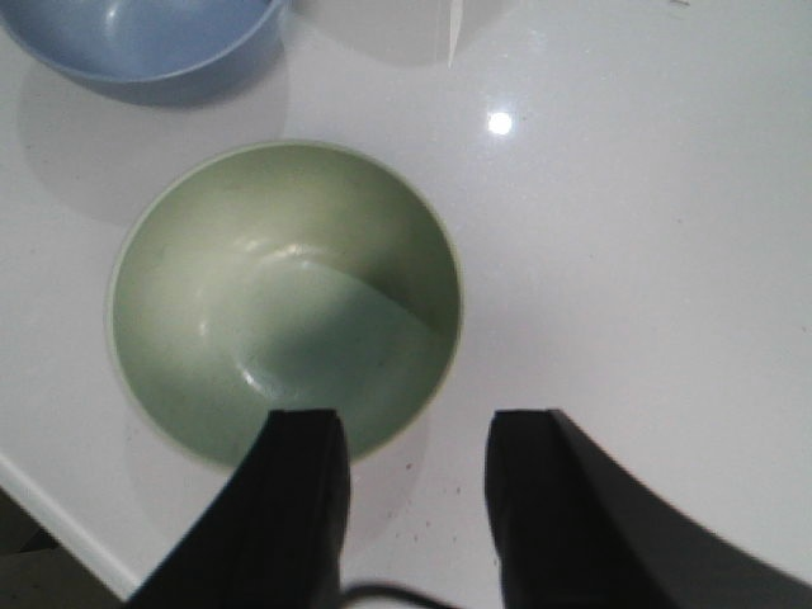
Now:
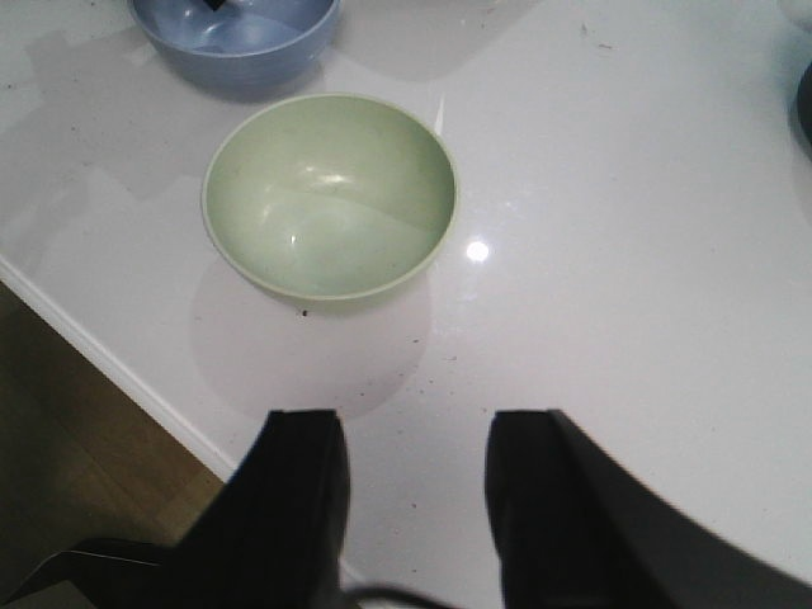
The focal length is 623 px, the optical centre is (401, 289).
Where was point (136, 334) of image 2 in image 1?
[49, 462]
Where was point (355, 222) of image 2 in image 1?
[328, 299]
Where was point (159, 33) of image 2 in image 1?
[52, 15]
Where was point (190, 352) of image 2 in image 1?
[119, 486]
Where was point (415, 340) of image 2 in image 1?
[407, 464]
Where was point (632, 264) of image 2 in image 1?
[697, 344]
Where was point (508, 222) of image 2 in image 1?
[532, 284]
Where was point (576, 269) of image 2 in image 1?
[622, 353]
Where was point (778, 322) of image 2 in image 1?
out of view
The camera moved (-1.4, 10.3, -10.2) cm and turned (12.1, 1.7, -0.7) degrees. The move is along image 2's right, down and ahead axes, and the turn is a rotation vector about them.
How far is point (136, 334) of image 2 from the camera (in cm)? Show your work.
In image 1: (49, 462)
Lens distortion: small
With the camera's turn undone = (49, 462) rotated by (-12.1, -1.7, 0.7) degrees = (-11, 615)
Shift in y = 615 - 334 = 281 px
Pixels from centre = 615 - 289 = 326 px
Depth = (focal length * move down - pixels from centre * move ahead) / shift = (623 * 10.3 - 326 * (-10.2)) / 281 = (6416.9 - (-3325.2)) / 281 = 9742.1 / 281 = 34.7 cm
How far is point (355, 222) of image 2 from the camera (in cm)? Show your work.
In image 1: (328, 299)
Lens distortion: small
With the camera's turn undone = (328, 299) rotated by (-12.1, -1.7, 0.7) degrees = (306, 432)
Shift in y = 432 - 222 = 210 px
Pixels from centre = 432 - 289 = 143 px
Depth = (focal length * move down - pixels from centre * move ahead) / shift = (623 * 10.3 - 143 * (-10.2)) / 210 = (6416.9 - (-1458.6)) / 210 = 7875.5 / 210 = 37.5 cm
